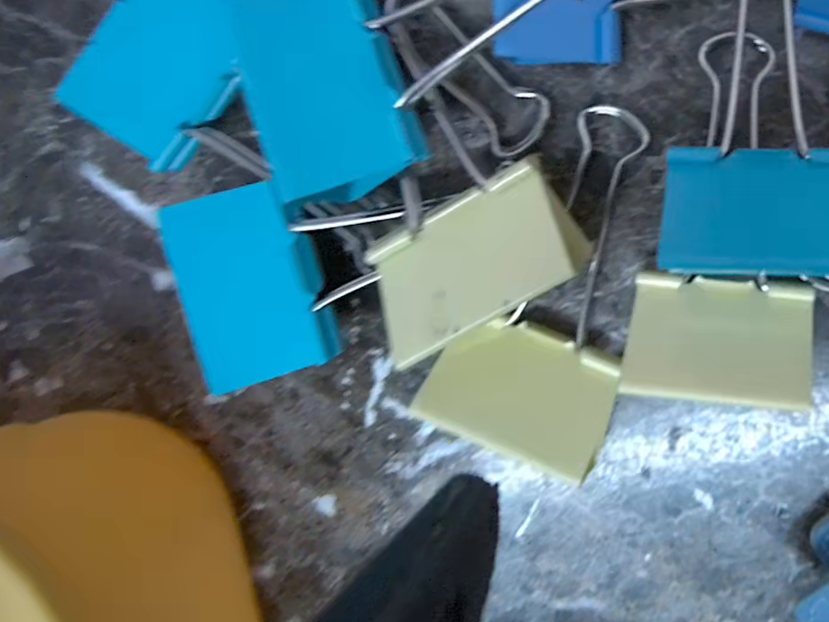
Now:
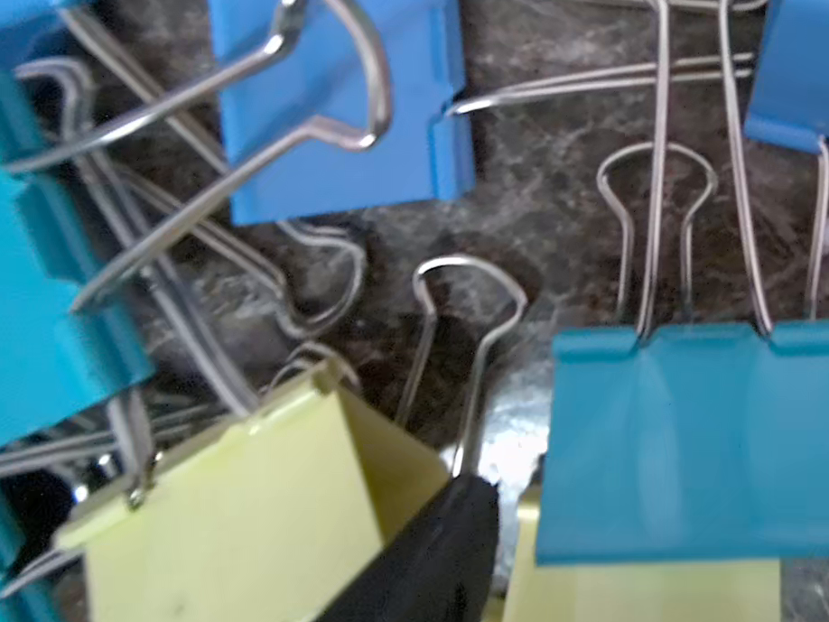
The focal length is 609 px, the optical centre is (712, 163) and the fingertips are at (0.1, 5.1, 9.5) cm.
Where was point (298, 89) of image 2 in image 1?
out of view
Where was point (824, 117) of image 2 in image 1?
out of view
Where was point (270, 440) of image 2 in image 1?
[500, 197]
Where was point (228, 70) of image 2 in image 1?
out of view
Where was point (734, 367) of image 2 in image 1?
[782, 171]
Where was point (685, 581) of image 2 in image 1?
[749, 321]
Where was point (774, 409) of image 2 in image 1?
[811, 191]
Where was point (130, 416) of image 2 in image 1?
[413, 190]
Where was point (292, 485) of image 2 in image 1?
[512, 225]
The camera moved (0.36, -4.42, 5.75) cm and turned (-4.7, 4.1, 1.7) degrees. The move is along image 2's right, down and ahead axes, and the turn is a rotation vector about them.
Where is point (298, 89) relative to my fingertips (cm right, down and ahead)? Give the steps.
Same point in image 1: out of view, so can't triangulate
Depth by eye: about 9.1 cm
Right of the camera = (x - centre x) * depth / focal length = (298 - 712) * 9.1 / 609 = -6.2 cm
Down from the camera = (y - centre y) * depth / focal length = (89 - 163) * 9.1 / 609 = -1.1 cm
From the fingertips = (right, down, depth) - fingertips = (-6.2, -1.1, 9.1) - (0.1, 5.1, 9.5) = (-6.3, -6.2, -0.4) cm
Would the fingertips close on that exact spot? no
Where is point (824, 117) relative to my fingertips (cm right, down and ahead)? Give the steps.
Same point in image 1: out of view, so can't triangulate
Depth by eye: about 9.9 cm
Right of the camera = (x - centre x) * depth / focal length = (824 - 712) * 9.9 / 609 = 1.8 cm
Down from the camera = (y - centre y) * depth / focal length = (117 - 163) * 9.9 / 609 = -0.7 cm
From the fingertips = (right, down, depth) - fingertips = (1.8, -0.7, 9.9) - (0.1, 5.1, 9.5) = (1.7, -5.8, 0.4) cm
Would the fingertips close on that exact spot? no
